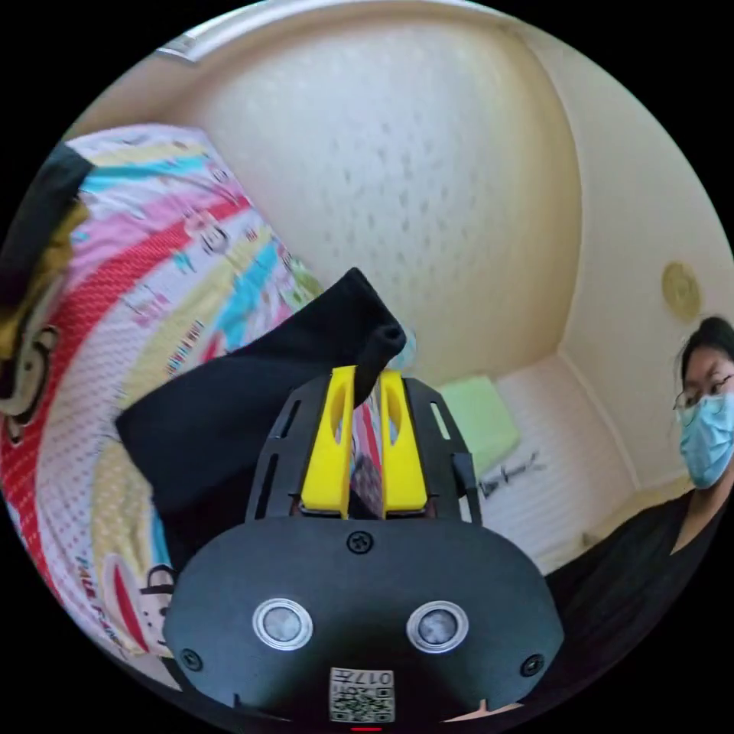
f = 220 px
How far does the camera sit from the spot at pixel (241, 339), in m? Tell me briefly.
0.550 m or so.
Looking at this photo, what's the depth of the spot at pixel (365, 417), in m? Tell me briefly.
Looks like 1.220 m.
